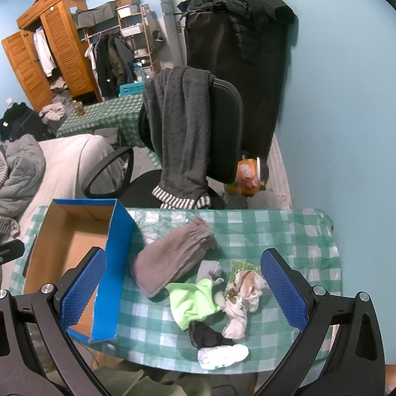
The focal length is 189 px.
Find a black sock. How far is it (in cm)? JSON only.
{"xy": [206, 335], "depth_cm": 27.9}
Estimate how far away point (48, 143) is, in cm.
129.6
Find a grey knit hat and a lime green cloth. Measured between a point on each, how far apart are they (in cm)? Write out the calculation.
Grey knit hat: pixel (174, 260), depth ~ 37.9 cm
Lime green cloth: pixel (192, 300), depth ~ 34.8 cm
Offset in the image plane ~ 8.9 cm
Depth offset = 37.9 - 34.8 = 3.1 cm
Distance = sqrt(offset in the image plane**2 + depth offset**2) = sqrt(8.9**2 + 3.1**2) = 9.4 cm
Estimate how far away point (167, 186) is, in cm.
79.3
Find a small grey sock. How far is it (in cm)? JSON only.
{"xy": [210, 269], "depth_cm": 34.4}
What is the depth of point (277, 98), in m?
0.811
